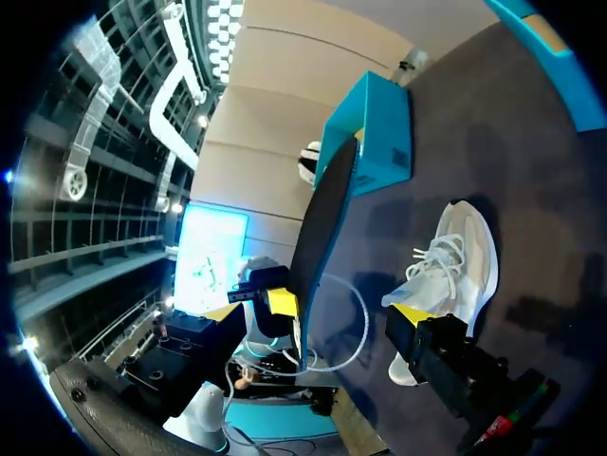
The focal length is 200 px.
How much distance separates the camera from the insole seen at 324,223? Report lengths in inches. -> I'd say 6.0 in.
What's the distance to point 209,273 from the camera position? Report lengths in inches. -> Somewhere near 64.2 in.
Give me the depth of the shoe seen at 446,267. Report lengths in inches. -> Approximately 8.2 in.
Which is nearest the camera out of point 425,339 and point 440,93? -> Should be point 425,339.
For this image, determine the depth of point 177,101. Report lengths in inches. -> Depth: 151.2 in.
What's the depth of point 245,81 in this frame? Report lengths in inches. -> Roughly 65.8 in from the viewpoint.
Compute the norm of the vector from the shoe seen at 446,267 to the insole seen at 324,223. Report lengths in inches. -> The distance is about 6.7 in.
